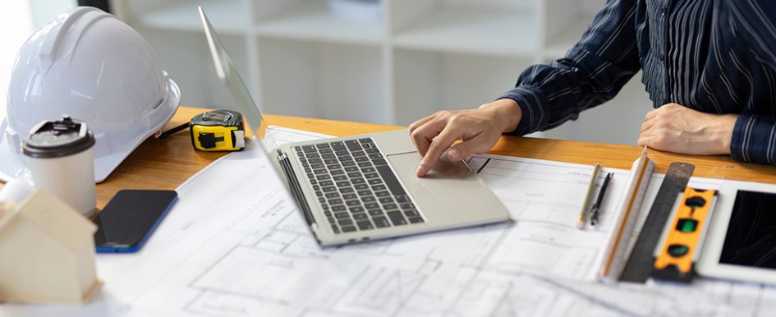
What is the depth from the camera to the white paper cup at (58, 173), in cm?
101.7
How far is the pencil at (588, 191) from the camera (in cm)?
103.2
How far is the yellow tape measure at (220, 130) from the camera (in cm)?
126.8
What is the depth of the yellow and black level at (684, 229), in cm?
91.3
